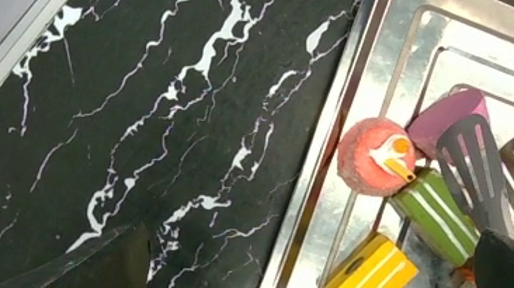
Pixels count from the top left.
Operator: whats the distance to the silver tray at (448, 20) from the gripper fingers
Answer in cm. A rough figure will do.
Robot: It measures 30 cm.
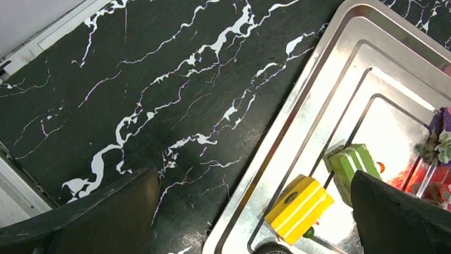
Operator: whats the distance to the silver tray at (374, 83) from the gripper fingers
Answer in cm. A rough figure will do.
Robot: It measures 27 cm.
